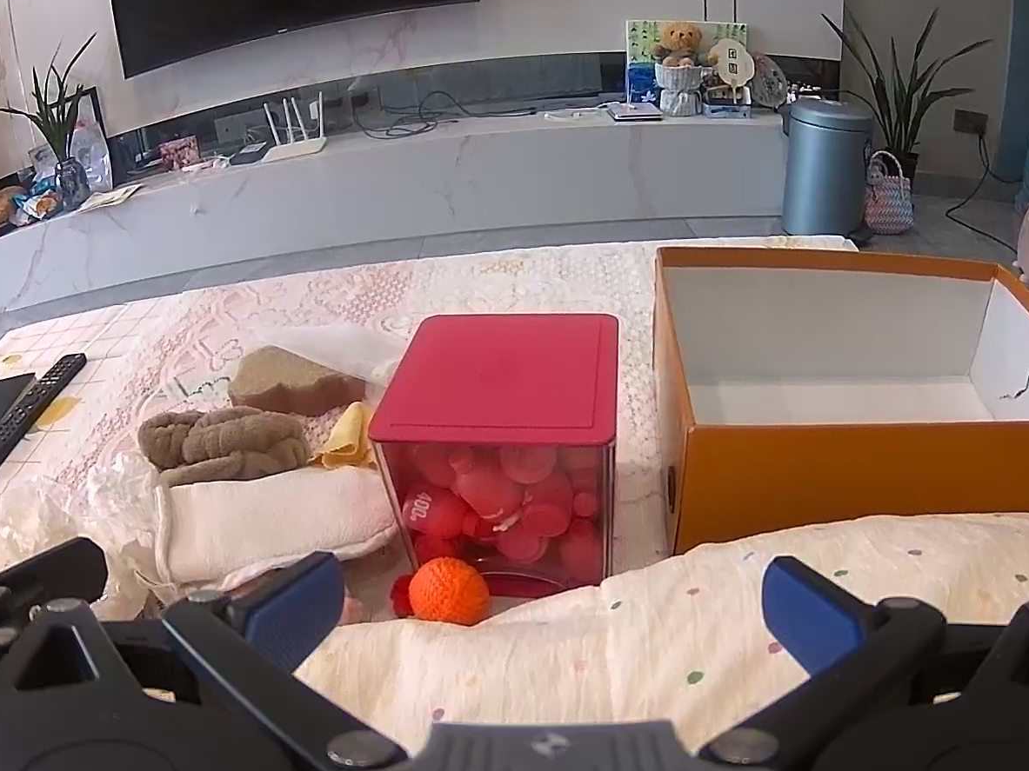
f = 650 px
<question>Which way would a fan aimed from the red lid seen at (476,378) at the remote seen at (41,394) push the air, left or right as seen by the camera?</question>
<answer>Left</answer>
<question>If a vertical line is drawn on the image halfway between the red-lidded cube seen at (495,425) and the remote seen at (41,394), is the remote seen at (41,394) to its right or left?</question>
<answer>Left</answer>
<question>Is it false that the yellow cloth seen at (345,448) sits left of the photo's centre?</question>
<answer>No</answer>
